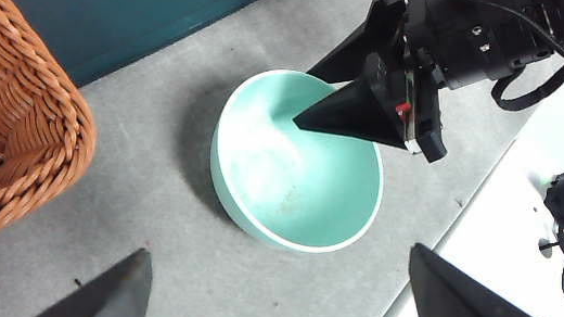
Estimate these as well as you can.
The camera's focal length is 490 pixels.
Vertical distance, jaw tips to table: 190 mm
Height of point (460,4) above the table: 151 mm
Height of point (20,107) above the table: 41 mm
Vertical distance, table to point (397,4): 117 mm
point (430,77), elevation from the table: 116 mm
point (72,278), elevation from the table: 0 mm
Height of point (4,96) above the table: 35 mm
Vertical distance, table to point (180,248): 0 mm
